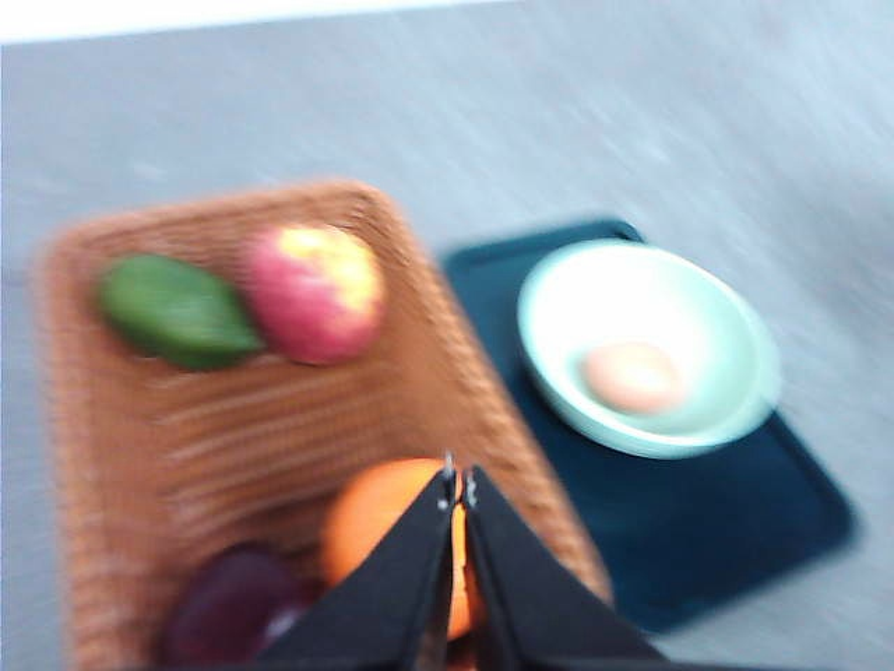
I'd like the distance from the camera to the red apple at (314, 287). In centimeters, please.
32.8 centimeters

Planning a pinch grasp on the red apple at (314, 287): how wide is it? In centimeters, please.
7.2 centimeters

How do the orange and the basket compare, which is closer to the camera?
the orange

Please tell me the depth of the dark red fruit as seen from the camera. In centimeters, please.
24.0 centimeters

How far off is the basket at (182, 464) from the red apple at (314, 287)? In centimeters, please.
11.5 centimeters

